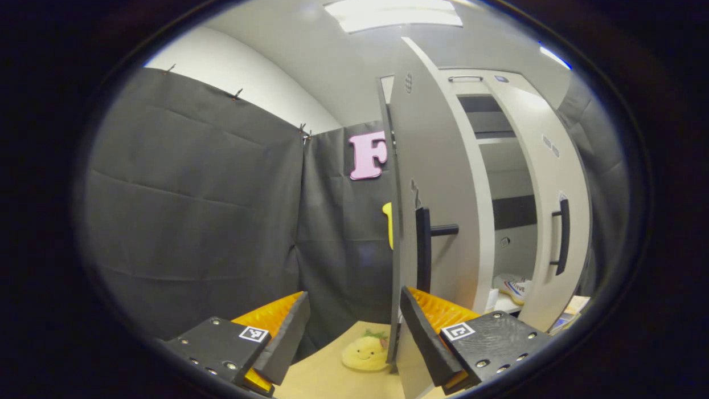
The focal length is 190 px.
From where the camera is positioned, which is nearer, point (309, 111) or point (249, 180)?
point (249, 180)

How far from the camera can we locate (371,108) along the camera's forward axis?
2276 mm

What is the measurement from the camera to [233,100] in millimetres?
740

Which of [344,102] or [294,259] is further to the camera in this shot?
[344,102]

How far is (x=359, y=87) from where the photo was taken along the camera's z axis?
1.872 metres

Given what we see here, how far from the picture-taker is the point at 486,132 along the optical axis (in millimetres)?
533

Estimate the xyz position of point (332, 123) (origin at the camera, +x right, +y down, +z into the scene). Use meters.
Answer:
(-0.289, -1.144, 2.227)

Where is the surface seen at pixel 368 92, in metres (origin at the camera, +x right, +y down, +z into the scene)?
(0.173, -1.556, 1.943)

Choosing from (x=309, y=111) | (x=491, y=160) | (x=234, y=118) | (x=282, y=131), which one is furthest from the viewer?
(x=309, y=111)

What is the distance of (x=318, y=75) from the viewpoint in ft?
5.413

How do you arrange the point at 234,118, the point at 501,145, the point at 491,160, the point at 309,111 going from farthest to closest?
the point at 309,111 → the point at 234,118 → the point at 491,160 → the point at 501,145

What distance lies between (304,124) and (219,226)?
3.626ft

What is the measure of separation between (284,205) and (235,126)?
60.5 centimetres

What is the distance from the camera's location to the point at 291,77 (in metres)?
1.612

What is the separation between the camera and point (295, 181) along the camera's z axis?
3.705ft

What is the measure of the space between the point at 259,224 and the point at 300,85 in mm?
1905

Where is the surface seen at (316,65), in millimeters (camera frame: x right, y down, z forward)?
(-424, -1705, 1484)

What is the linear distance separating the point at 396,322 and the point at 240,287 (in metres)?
0.715

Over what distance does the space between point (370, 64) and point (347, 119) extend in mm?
1174

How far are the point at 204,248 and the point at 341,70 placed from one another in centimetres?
223.1

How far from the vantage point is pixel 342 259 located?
91.1 centimetres

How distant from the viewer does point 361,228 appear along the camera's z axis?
91.6 centimetres

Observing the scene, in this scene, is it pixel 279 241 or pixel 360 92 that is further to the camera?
pixel 360 92
